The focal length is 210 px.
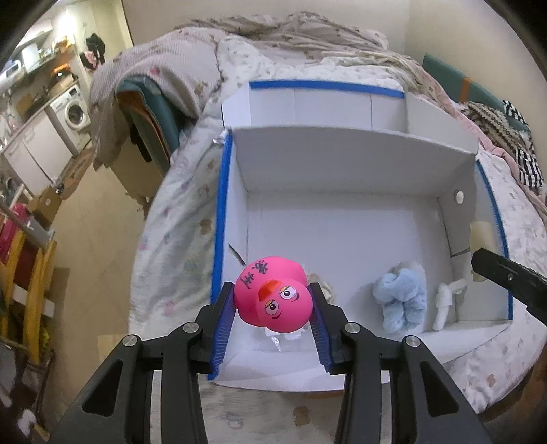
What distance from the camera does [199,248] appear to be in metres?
0.298

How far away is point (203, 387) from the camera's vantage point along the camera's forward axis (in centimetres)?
19.8

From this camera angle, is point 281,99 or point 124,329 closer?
point 281,99

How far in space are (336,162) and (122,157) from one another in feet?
2.702

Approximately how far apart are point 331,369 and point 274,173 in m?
0.233

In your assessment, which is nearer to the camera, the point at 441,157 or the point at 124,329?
the point at 441,157

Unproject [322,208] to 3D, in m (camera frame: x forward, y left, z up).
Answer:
(0.288, -0.071, 0.033)

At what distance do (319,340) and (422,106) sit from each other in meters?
0.455

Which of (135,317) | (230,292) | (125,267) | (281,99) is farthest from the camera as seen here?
(125,267)

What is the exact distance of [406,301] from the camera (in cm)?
19.4

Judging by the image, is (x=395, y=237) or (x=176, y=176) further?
(x=176, y=176)

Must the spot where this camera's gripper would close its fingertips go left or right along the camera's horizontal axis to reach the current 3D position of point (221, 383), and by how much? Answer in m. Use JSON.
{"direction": "left", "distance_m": 0.035}

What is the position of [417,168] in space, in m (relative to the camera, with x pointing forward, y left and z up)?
(0.225, -0.197, 0.086)

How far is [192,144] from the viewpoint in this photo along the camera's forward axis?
40.3 centimetres

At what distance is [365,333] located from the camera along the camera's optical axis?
0.229 feet

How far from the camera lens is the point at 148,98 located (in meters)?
0.322

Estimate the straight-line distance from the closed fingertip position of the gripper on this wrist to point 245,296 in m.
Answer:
0.034

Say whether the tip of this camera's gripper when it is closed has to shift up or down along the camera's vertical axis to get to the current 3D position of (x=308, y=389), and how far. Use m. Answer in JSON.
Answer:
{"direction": "down", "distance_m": 0.072}

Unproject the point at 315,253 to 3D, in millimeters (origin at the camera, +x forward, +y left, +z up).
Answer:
(267, -57, -27)

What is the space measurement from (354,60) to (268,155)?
96.9 cm

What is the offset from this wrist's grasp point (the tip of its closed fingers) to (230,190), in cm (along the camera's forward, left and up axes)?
(5.9, 3.7, 7.3)

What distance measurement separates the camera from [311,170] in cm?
25.2

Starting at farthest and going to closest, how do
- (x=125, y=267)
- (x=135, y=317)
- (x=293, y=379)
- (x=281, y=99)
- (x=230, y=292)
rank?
(x=125, y=267) → (x=281, y=99) → (x=135, y=317) → (x=293, y=379) → (x=230, y=292)

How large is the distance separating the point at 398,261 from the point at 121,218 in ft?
4.152

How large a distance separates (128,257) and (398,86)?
1.481 metres

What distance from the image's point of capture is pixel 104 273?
82.2 cm

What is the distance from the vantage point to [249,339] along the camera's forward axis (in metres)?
0.231
